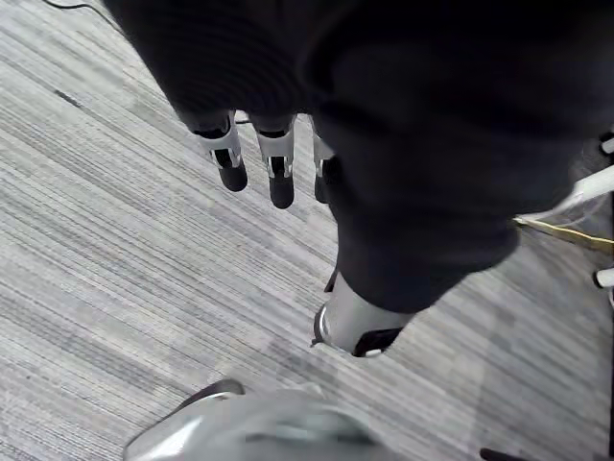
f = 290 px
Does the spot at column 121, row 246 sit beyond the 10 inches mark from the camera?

yep

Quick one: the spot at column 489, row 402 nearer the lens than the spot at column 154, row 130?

nope

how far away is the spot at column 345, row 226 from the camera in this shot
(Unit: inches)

The scene depth at the spot at column 345, row 226 is 3.0 inches.

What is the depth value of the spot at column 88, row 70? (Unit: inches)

The distance between the camera and the spot at column 88, row 70 comes out to 23.8 inches.

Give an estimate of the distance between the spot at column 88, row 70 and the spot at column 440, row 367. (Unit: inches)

The spot at column 88, row 70 and the spot at column 440, row 367 are 40.4 inches apart.

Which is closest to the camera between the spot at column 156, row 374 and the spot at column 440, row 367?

Of the spot at column 156, row 374 and the spot at column 440, row 367, the shallower in depth is the spot at column 156, row 374.

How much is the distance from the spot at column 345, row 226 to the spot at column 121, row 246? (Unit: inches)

Measured point to point, the spot at column 345, row 226 and the spot at column 121, row 246 are 23.4 inches apart.

